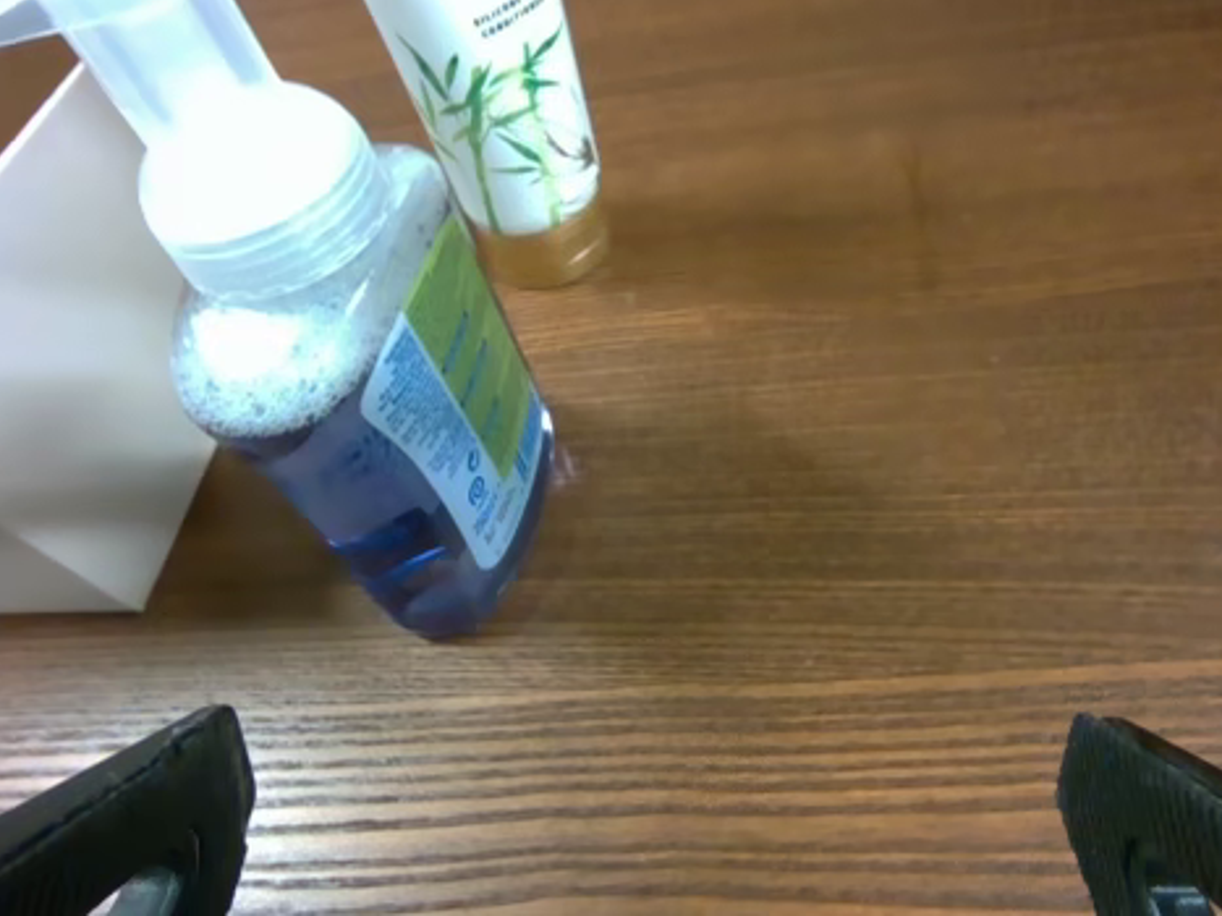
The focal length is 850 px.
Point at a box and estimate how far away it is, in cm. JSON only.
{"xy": [24, 443], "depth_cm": 20.1}
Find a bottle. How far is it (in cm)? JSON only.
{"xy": [472, 27], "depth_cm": 23.3}
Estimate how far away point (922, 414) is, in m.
0.25
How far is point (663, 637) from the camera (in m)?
0.22
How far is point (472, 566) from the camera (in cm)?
21.5
